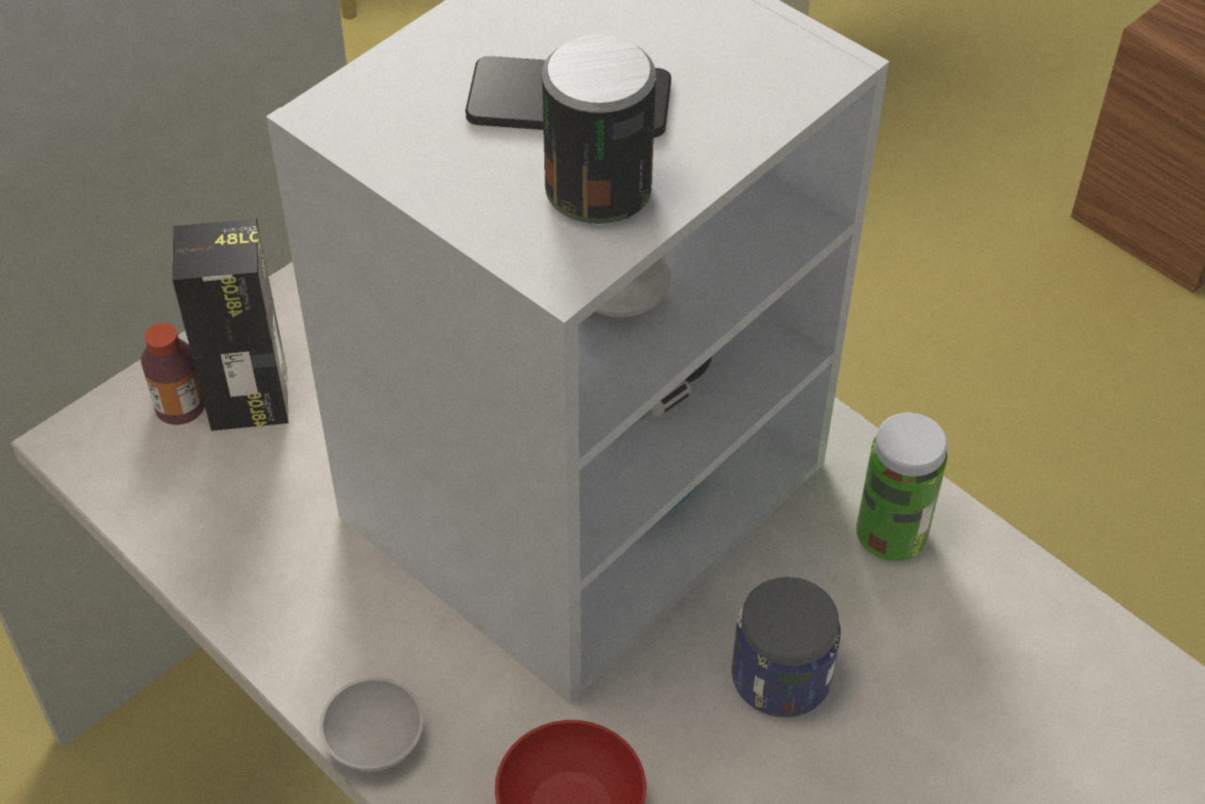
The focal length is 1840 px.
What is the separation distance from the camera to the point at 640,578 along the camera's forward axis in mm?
1647

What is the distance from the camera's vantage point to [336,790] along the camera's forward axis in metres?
2.544

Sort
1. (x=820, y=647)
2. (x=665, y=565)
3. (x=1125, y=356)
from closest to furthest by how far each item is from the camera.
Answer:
(x=820, y=647), (x=665, y=565), (x=1125, y=356)

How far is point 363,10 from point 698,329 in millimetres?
2373

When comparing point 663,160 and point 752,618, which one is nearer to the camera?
point 663,160

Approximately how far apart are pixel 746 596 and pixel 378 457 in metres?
0.356

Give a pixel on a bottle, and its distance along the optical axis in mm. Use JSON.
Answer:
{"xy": [170, 376], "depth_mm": 1717}

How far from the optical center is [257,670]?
5.249 feet

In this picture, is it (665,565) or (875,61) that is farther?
(665,565)

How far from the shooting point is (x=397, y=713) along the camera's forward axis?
1.565 metres

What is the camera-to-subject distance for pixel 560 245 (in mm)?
1244

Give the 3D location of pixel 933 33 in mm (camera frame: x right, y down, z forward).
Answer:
(642, -715, 3573)

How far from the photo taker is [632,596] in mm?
1634

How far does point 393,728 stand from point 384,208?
1.633 ft

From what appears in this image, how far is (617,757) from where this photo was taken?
59.94 inches

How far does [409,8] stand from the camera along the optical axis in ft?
11.858

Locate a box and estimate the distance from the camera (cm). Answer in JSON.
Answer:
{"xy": [231, 323], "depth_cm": 165.4}

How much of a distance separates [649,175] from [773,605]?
0.443 m

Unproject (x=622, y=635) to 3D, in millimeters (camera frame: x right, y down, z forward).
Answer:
(18, 204, 1608)
